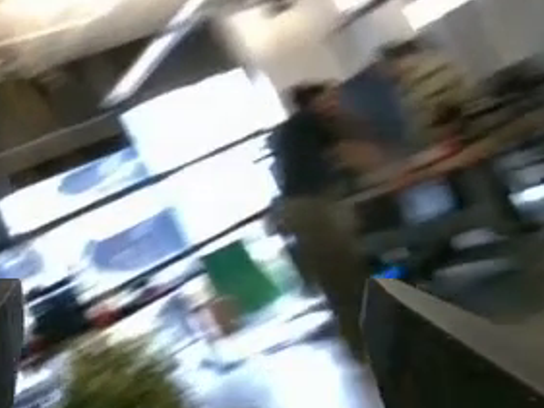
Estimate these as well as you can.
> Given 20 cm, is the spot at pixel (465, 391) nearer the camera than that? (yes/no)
Yes
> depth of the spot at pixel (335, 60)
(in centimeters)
552.0 cm
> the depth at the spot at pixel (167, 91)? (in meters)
5.208 m
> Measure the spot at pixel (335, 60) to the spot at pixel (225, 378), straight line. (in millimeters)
2851 mm
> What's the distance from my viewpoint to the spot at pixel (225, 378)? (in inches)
159.2 in
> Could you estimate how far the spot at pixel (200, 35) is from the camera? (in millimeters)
5387 mm
